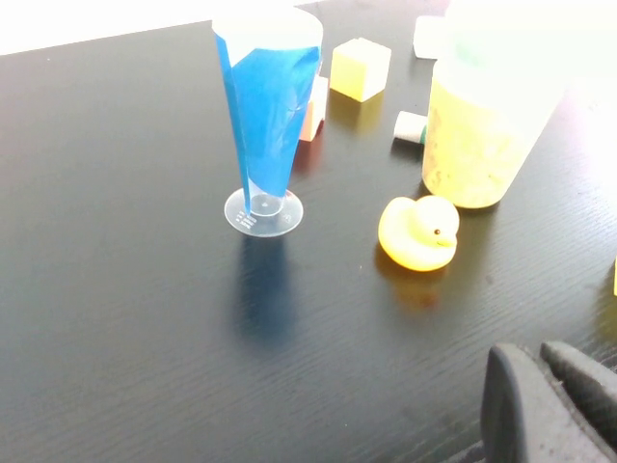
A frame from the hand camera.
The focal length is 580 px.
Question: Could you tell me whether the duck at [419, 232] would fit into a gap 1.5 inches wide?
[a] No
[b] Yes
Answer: [a]

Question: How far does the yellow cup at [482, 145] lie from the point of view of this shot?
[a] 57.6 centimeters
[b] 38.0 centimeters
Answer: [b]

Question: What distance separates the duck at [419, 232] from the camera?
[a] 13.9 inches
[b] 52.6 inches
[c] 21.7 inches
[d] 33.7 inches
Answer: [a]

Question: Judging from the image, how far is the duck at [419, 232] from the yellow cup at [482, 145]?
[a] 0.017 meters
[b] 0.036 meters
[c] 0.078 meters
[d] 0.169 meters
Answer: [c]

